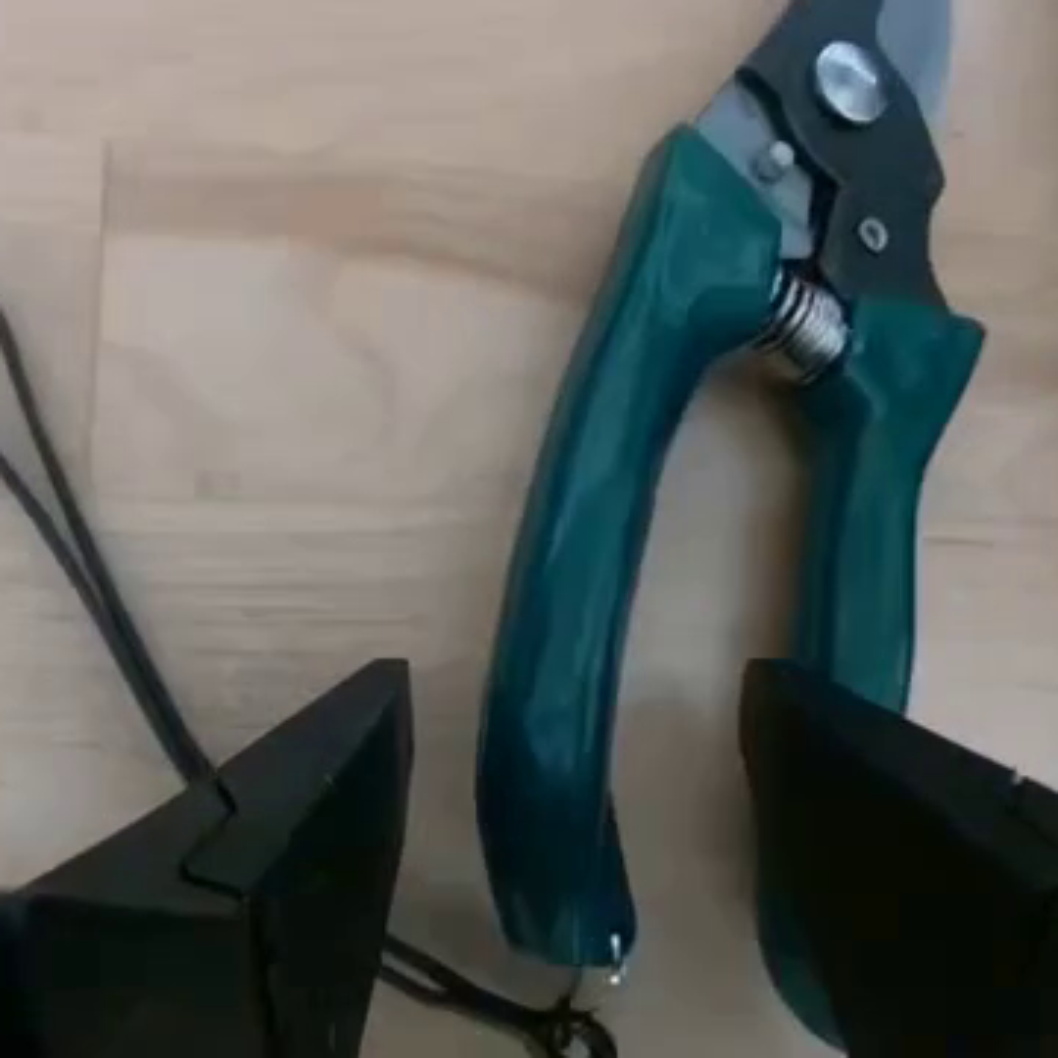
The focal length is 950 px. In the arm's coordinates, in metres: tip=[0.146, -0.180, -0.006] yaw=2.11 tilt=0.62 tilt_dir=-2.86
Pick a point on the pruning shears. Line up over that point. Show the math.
Pruning shears: at (606, 486)
Going straight down, the gripper lands at: (571, 695)
Error right in the picture ≈ 0.001 m
Error up in the picture ≈ 0.021 m
Picture right, in the arm's axes = (cos(yaw), sin(yaw)) = (cos(2.11), sin(2.11)) = (-0.513, 0.858)
Picture up, in the arm's axes = (-sin(yaw), cos(yaw)) = (-0.858, -0.513)
Move = error right × picture right + error up × picture up = 0.001 × (-0.513, 0.858) + 0.021 × (-0.858, -0.513) = (-0.019, -0.010) m
New position = tip + move = (0.146, -0.180) + (-0.019, -0.010) = (0.127, -0.190) m
Length of the move = √((-0.019)² + (-0.010)²) = 0.021 m
Already lined up (within 0.02 m)? 0.021 ≥ 0.02, so no
